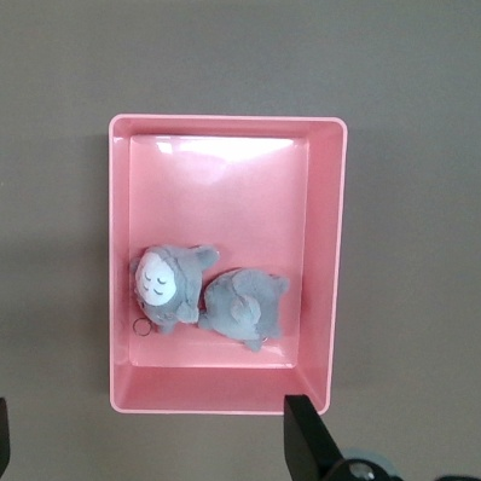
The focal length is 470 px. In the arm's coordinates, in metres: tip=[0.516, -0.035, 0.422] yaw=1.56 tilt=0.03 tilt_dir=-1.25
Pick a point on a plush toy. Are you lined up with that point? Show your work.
Plush toy: pixel (242, 297)
Spot straight below the gripper: (173, 239)
Error right in the image ≈ 0.078 m
Error up in the image ≈ -0.056 m
Image right, in the arm's axes = (cos(yaw), sin(yaw)) = (cos(1.56), sin(1.56)) = (0.011, 1.000)
Image up, in the arm's axes = (-sin(yaw), cos(yaw)) = (-1.000, 0.011)
Move = error right · image right + error up · image up = 0.078 · (0.011, 1.000) + (-0.056) · (-1.000, 0.011) = (0.057, 0.077) m
New position = tip + move = (0.516, -0.035) + (0.057, 0.077) = (0.573, 0.042) m
Distance to move = √(0.057² + 0.077²) = 0.096 m
Lined up (within 0.02 m)? 0.096 ≥ 0.02, so no
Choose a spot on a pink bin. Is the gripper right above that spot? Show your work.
Pink bin: pixel (248, 186)
Spot straight below the gripper: (173, 239)
Error right in the image ≈ 0.092 m
Error up in the image ≈ 0.065 m
Image right, in the arm's axes = (cos(yaw), sin(yaw)) = (cos(1.56), sin(1.56)) = (0.011, 1.000)
Image up, in the arm's axes = (-sin(yaw), cos(yaw)) = (-1.000, 0.011)
Move = error right · image right + error up · image up = 0.092 · (0.011, 1.000) + 0.065 · (-1.000, 0.011) = (-0.064, 0.093) m
New position = tip + move = (0.516, -0.035) + (-0.064, 0.093) = (0.452, 0.058) m
Distance to move = √((-0.064)² + 0.093²) = 0.113 m
Lined up (within 0.02 m)? 0.113 ≥ 0.02, so no
